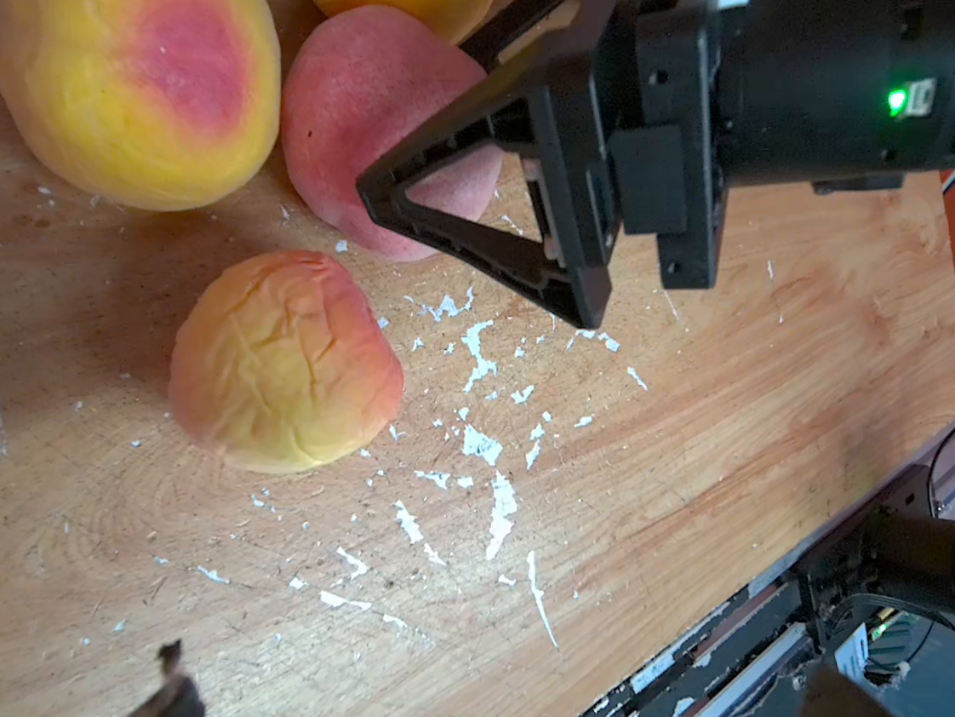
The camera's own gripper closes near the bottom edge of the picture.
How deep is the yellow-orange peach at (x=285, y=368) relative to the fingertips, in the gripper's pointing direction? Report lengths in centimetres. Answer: That'd be 8.7 cm.
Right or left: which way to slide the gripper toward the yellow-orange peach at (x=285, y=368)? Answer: The answer is left.
